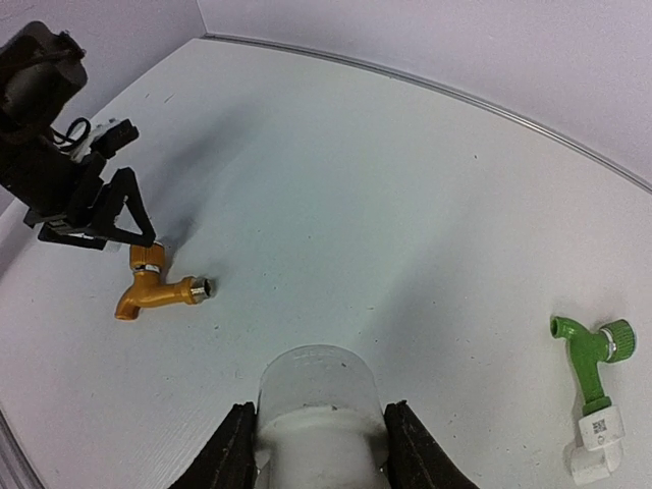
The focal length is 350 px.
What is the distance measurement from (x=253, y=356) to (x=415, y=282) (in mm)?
162

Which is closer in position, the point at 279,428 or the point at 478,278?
the point at 279,428

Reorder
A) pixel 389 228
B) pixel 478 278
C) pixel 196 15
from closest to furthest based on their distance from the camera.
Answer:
pixel 478 278
pixel 389 228
pixel 196 15

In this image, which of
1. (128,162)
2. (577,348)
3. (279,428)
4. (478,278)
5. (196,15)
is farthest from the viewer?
(196,15)

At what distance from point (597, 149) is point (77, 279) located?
72.9cm

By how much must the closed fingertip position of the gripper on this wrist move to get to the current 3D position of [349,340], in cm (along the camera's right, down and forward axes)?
(2.5, 3.2, 20.3)

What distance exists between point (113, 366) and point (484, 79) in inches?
23.48

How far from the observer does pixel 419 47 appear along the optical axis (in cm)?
45.9

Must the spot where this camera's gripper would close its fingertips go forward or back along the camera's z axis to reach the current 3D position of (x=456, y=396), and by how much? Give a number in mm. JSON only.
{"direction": "forward", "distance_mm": 165}

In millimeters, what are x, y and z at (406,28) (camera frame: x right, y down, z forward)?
(131, -323, 443)

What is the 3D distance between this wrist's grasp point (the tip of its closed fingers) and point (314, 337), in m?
0.210

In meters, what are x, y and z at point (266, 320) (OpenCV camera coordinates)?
(-0.048, 0.069, 0.315)

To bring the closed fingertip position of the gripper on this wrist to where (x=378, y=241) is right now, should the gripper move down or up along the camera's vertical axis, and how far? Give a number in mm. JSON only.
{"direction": "up", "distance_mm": 54}

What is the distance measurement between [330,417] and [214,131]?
1.494ft

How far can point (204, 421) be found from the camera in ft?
0.891

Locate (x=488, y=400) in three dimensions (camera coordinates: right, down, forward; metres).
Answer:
(0.143, 0.131, 0.252)

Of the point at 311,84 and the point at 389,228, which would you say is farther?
the point at 311,84

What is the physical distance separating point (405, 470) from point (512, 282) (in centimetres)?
28.4

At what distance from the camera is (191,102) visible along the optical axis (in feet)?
1.678

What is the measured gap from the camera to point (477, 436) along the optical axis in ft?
0.784

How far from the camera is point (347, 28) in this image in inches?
19.75

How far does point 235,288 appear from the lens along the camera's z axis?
13.17 inches

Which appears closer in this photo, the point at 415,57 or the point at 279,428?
the point at 279,428

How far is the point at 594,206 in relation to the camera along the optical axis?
33.1cm

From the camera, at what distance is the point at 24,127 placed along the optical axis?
18.2 centimetres

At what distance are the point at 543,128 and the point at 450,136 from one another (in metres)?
0.156

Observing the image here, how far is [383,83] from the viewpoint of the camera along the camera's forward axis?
1.560 feet
